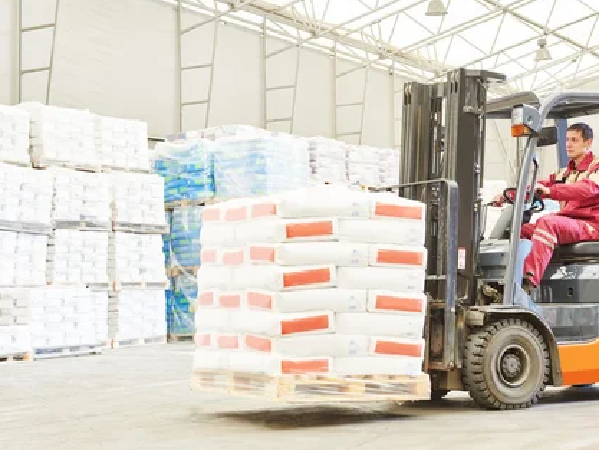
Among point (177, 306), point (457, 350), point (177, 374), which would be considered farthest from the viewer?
point (177, 306)

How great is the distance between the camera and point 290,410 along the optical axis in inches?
244

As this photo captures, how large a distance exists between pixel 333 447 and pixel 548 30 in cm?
1899

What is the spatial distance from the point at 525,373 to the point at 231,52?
1318 centimetres

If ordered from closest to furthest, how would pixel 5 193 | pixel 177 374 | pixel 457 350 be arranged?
1. pixel 457 350
2. pixel 177 374
3. pixel 5 193

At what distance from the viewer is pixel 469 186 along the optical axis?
6.14 m

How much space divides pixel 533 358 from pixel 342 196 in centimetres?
159

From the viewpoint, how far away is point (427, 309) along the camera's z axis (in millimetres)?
5907

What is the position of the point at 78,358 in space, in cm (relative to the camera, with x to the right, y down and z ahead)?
(-237, 143, 1083)

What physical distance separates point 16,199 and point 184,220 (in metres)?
3.44

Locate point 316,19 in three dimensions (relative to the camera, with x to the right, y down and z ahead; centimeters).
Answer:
(33, -397, 1934)

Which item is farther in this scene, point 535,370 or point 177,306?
point 177,306

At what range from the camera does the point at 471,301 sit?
607cm

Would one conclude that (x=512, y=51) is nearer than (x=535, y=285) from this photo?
No

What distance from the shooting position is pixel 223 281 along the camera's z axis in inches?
227

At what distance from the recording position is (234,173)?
526 inches

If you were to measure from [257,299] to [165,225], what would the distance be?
7.78 meters

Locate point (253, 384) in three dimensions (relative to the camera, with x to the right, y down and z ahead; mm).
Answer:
(-248, 860, 5450)

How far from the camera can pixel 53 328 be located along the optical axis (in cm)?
1085

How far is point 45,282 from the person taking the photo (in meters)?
11.3

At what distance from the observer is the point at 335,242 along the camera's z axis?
540 cm

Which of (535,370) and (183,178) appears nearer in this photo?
(535,370)

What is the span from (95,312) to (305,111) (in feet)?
31.2
